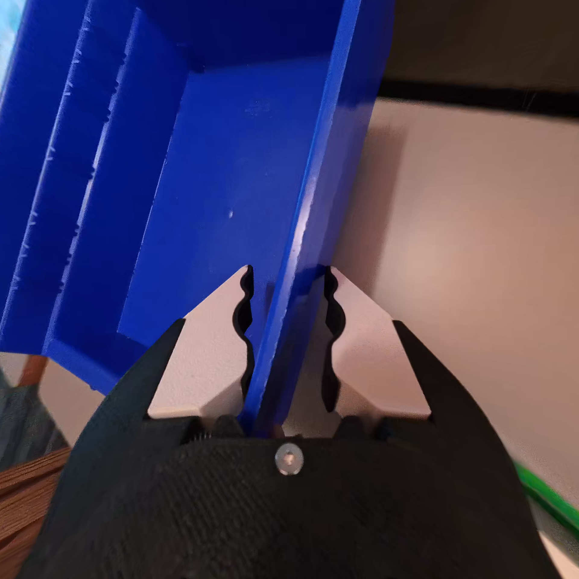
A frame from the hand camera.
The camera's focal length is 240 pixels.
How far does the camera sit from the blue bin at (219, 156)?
It's about 20.8 centimetres away.
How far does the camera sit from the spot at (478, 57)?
It's about 19.6 centimetres away.
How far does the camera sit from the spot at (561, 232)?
It's about 16.9 centimetres away.
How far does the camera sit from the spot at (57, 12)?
It's about 15.2 centimetres away.
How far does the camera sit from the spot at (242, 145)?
It's about 20.1 centimetres away.
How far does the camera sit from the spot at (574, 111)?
It's about 17.1 centimetres away.
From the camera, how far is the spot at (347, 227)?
Estimated at 23.1 centimetres.
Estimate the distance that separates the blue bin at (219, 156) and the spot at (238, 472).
22.5 centimetres or so.
